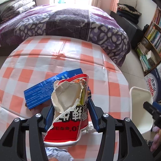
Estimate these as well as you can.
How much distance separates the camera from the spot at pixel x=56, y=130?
roughly 2.9 inches
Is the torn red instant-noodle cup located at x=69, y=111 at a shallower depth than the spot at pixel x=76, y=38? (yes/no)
yes
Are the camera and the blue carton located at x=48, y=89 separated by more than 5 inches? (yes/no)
yes
